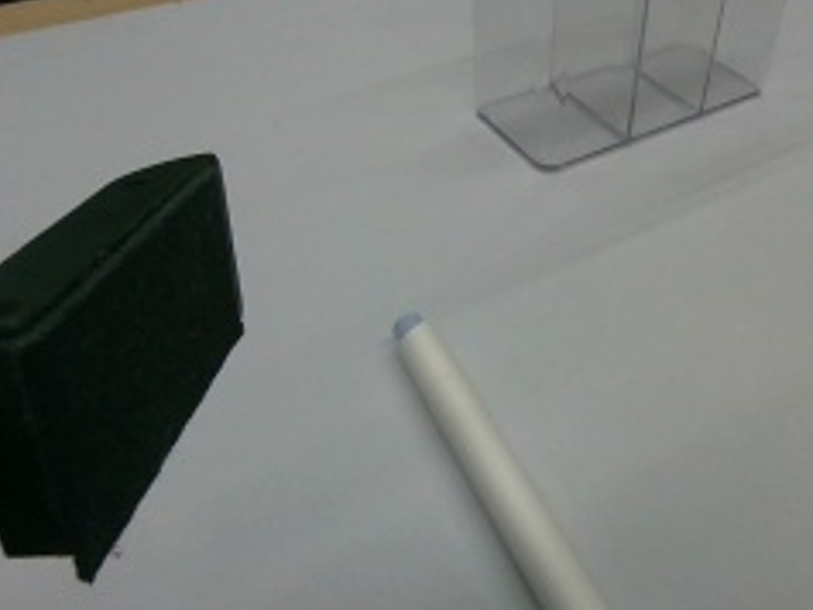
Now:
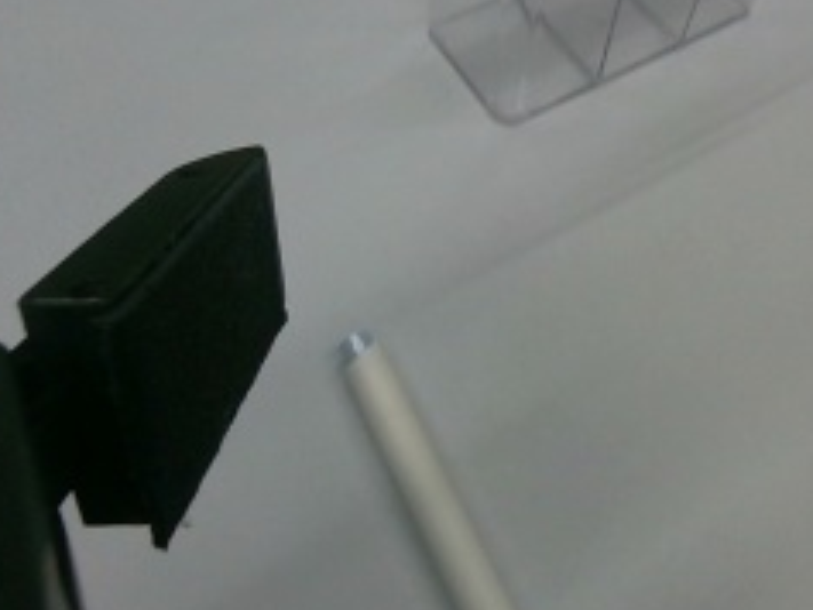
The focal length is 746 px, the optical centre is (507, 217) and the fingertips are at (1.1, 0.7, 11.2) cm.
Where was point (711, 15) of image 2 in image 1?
[726, 93]
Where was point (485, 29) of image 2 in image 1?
[525, 108]
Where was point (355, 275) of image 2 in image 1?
[407, 281]
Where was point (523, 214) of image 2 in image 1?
[564, 237]
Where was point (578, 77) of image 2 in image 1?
[609, 137]
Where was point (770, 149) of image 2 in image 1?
[793, 189]
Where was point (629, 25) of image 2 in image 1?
[653, 103]
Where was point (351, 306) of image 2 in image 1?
[403, 308]
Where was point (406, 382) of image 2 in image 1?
[456, 357]
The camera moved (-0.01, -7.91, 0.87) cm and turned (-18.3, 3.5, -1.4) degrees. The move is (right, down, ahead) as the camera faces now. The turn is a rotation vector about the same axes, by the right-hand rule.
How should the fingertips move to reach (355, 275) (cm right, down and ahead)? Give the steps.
In image 1: (407, 281)
Lens distortion: small
With the camera's turn undone = (407, 281) rotated by (18.3, -3.5, 1.4) degrees = (358, 36)
Parallax in y = 36 - 275 = -239 px
Pixels from centre = 36 - 217 = -181 px
Depth = (focal length * move down - pixels from centre * move ahead) / parallax = (746 * (-7.91) - (-181) * 0.87) / (-239) = (-5900.86 - (-157.47)) / (-239) = -5743.39 / (-239) = 24.0 cm
Right of the camera = (x - centre x) * depth / focal length = (355 - 507) * 24.0 / 746 = -4.9 cm
Down from the camera = (y - centre y) * depth / focal length = (275 - 217) * 24.0 / 746 = 1.9 cm
Offset = (right, down, depth) - fingertips = (-4.9, 1.9, 24.0) - (1.1, 0.7, 11.2) = (-6.0, 1.2, 12.8) cm
Between the fingers? no
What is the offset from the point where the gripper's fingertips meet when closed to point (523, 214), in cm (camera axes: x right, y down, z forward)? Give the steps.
In image 1: (564, 237)
Lens distortion: small
With the camera's turn undone = (564, 237) rotated by (18.3, -3.5, 1.4) degrees = (522, -7)
Parallax in y = -7 - 214 = -221 px
Pixels from centre = -7 - 217 = -224 px
Depth = (focal length * move down - pixels from centre * move ahead) / parallax = (746 * (-7.91) - (-224) * 0.87) / (-221) = (-5900.86 - (-194.88)) / (-221) = -5705.98 / (-221) = 25.8 cm
Right of the camera = (x - centre x) * depth / focal length = (523 - 507) * 25.8 / 746 = 0.6 cm
Down from the camera = (y - centre y) * depth / focal length = (214 - 217) * 25.8 / 746 = -0.1 cm
Offset = (right, down, depth) - fingertips = (0.6, -0.1, 25.8) - (1.1, 0.7, 11.2) = (-0.5, -0.8, 14.6) cm
Between the fingers? no
